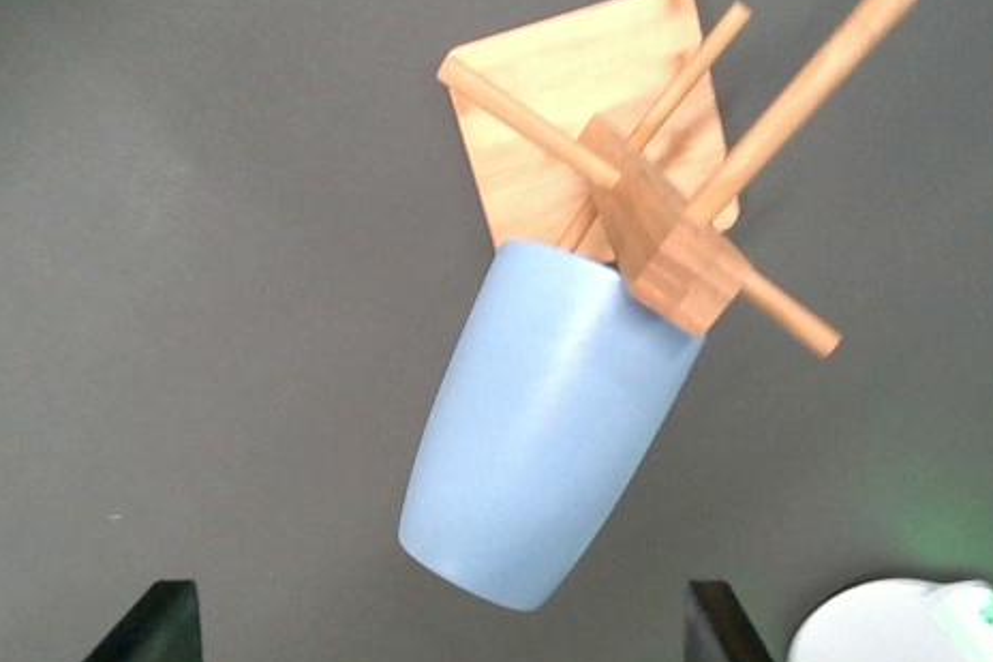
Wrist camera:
Ignore everything else; how wide is the cup located at (563, 380)? (in mm) Return JSON.
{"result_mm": 67}

I'd like the real length of the cup located at (563, 380), please. (in mm) Return JSON.
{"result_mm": 108}

how far away is the cup located at (563, 380) from the camera in this shot
(in mm) Return JSON.
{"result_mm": 246}

